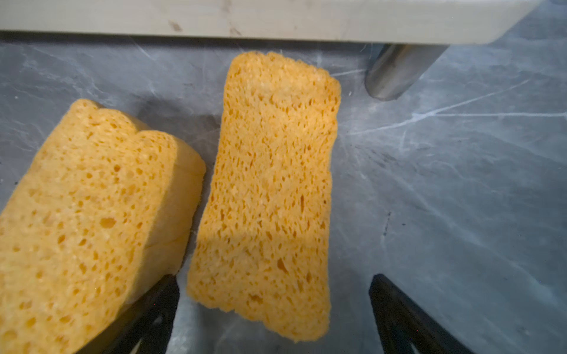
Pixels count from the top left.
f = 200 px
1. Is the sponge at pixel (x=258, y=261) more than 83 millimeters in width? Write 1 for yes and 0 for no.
0
